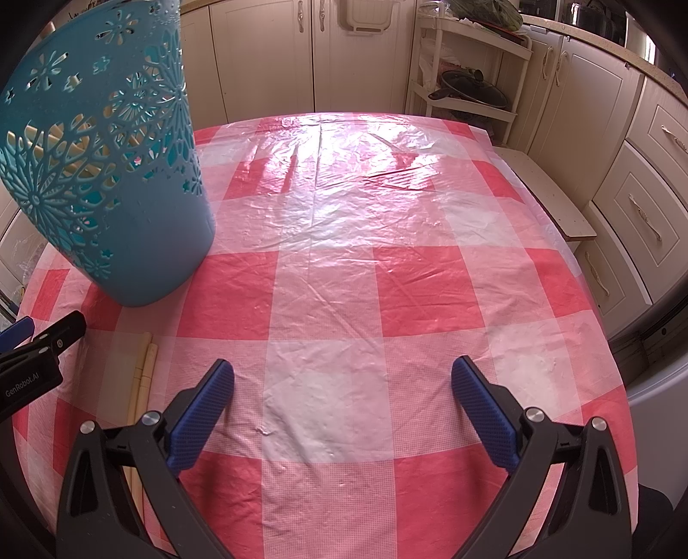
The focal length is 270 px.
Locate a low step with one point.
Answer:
[546,193]

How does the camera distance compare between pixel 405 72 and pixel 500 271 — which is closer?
pixel 500 271

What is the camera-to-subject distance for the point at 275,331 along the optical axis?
0.407ft

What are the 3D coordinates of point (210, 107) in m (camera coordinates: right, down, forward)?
(-0.539, -0.732, 0.783)

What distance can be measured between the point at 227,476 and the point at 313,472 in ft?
0.125

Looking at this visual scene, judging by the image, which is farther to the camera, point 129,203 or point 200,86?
point 200,86

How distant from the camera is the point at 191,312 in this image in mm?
128

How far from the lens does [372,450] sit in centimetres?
9.3

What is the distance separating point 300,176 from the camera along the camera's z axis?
0.637ft

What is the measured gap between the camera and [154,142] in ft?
0.255

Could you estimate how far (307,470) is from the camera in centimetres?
8.8

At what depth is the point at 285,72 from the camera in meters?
0.714

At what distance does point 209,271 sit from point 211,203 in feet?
0.231

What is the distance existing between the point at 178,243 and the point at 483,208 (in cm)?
20.7

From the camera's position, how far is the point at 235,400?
0.343 feet

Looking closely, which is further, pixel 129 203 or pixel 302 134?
pixel 302 134

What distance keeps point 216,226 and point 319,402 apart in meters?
0.134

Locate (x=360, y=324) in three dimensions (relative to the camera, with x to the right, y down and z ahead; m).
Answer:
(0.008, 0.017, 0.126)

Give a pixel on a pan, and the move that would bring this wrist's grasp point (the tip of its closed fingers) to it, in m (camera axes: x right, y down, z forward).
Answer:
(468,90), offset (0.431, -0.725, 0.517)
